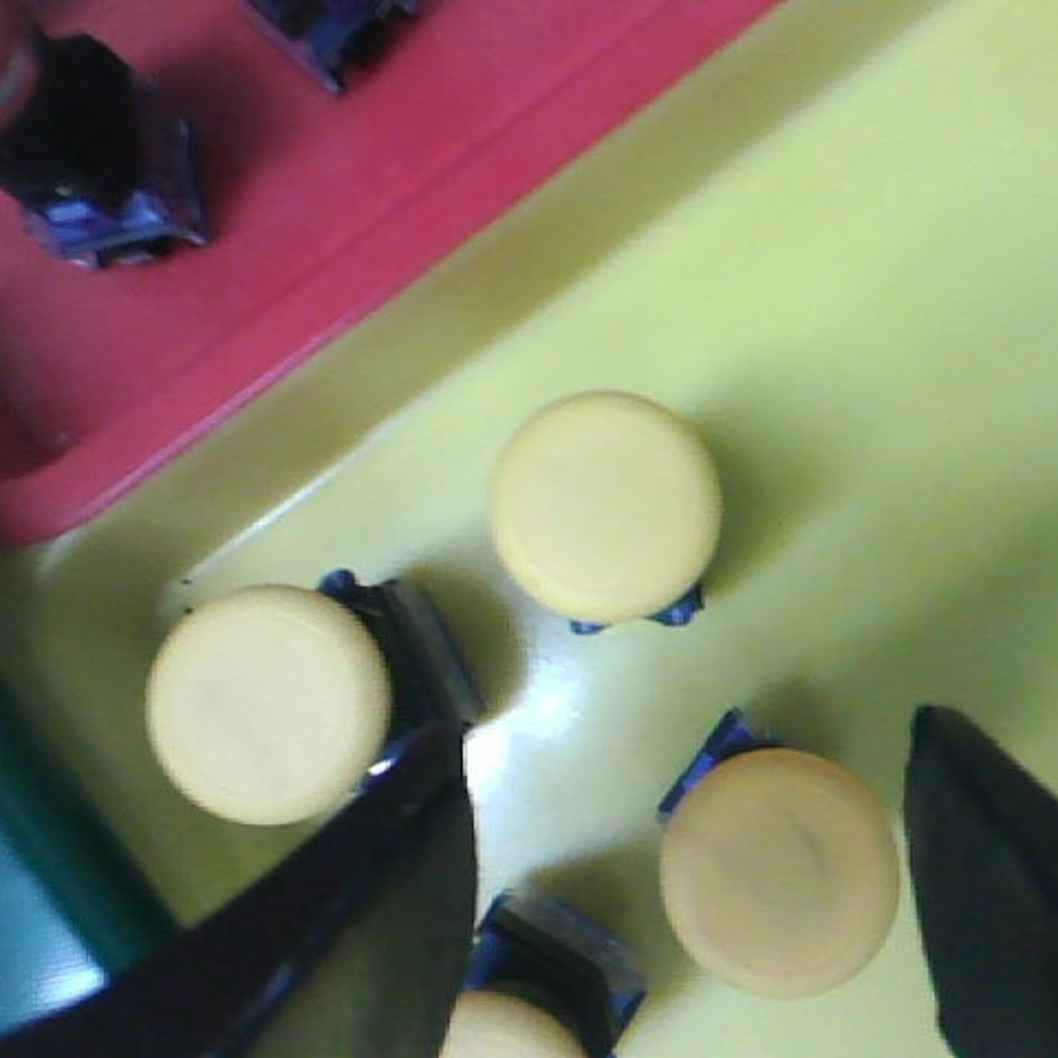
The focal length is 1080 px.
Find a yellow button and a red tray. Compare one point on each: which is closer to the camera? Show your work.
Yellow button: at (609, 501), depth: about 17.5 cm
Red tray: at (333, 197), depth: about 26.0 cm
Depths: 17.5 < 26.0
Closer: yellow button
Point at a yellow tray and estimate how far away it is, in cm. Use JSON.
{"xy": [1021, 329], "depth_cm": 25.2}
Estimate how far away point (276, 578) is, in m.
0.252
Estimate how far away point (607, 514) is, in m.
0.175
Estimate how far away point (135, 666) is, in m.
0.238
